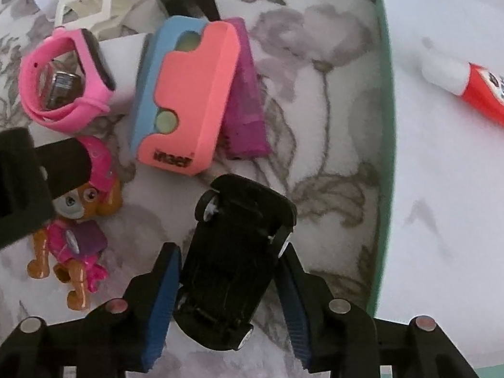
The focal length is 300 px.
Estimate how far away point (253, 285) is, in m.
0.098
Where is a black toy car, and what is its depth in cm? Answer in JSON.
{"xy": [244, 228], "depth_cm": 9.9}
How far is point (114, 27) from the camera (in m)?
0.168
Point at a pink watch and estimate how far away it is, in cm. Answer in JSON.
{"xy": [39, 82], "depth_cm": 13.3}
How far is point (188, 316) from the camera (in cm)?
10.6
